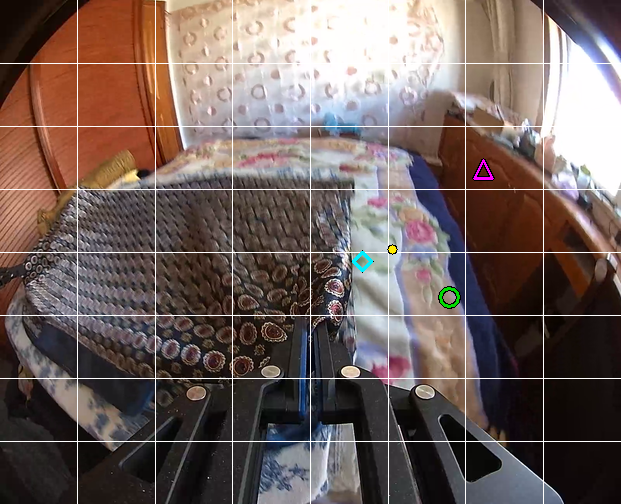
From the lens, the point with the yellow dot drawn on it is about 64.2 centimetres away.
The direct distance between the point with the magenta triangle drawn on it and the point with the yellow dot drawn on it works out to 107.2 centimetres.
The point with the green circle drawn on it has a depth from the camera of 51.9 centimetres.
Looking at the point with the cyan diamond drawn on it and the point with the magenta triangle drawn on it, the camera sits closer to the point with the cyan diamond drawn on it.
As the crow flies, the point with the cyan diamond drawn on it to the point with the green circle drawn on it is 24.5 centimetres.
